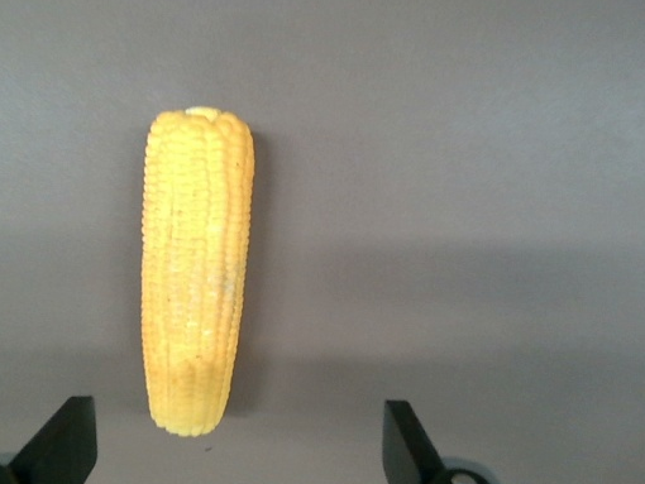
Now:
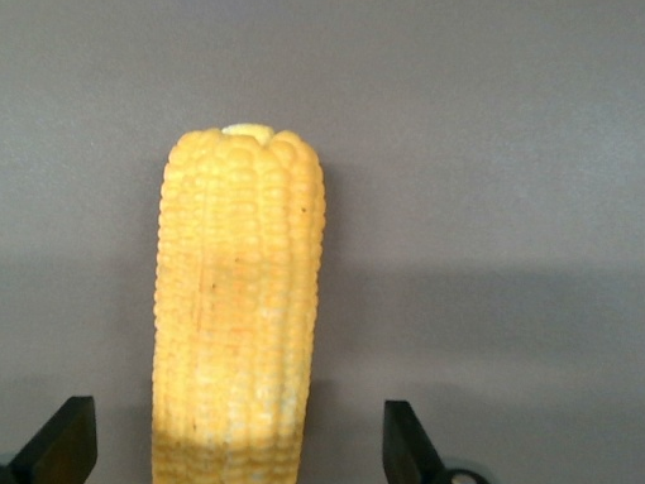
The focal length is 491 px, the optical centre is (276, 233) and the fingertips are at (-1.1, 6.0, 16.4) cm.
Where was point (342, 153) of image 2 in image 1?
[272, 126]
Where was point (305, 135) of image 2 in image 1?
[244, 113]
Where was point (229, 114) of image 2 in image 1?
[193, 95]
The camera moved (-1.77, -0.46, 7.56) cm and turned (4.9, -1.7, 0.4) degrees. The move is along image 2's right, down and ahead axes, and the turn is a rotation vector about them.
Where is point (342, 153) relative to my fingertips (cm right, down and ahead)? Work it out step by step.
In image 1: (272, 126)
Lens distortion: small
With the camera's turn undone = (272, 126) rotated by (-4.9, 1.7, -0.4) degrees = (286, 169)
Shift in x = 286 - 342 = -56 px
Pixels from centre = 286 - 276 = 10 px
Depth = (focal length × move right - pixels from centre × move ahead) / shift = (491 × (-1.77) - 10 × 7.56) / (-56) = (-869.07 - 75.6) / (-56) = -944.67 / (-56) = 16.9 cm
Right of the camera = (x - centre x) × depth / focal length = (342 - 276) × 16.9 / 491 = 2.3 cm
Down from the camera = (y - centre y) × depth / focal length = (153 - 233) × 16.9 / 491 = -2.8 cm
From the fingertips = (right, down, depth) - fingertips = (2.3, -2.8, 16.9) - (-1.1, 6.0, 16.4) = (3.4, -8.8, 0.5) cm
Between the fingers? no
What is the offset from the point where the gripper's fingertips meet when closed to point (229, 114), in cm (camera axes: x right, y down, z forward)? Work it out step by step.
In image 1: (193, 95)
Lens distortion: small
With the camera's turn undone = (193, 95) rotated by (-4.9, 1.7, -0.4) degrees = (209, 140)
Shift in y = 140 - 114 = 26 px
Pixels from centre = 140 - 233 = -93 px
Depth = (focal length × move down - pixels from centre × move ahead) / shift = (491 × (-0.46) - (-93) × 7.56) / 26 = (-225.86 - (-703.08)) / 26 = 477.22 / 26 = 18.4 cm
Right of the camera = (x - centre x) × depth / focal length = (229 - 276) × 18.4 / 491 = -1.8 cm
Down from the camera = (y - centre y) × depth / focal length = (114 - 233) × 18.4 / 491 = -4.5 cm
From the fingertips = (right, down, depth) - fingertips = (-1.8, -4.5, 18.4) - (-1.1, 6.0, 16.4) = (-0.7, -10.5, 2.0) cm
Between the fingers? no
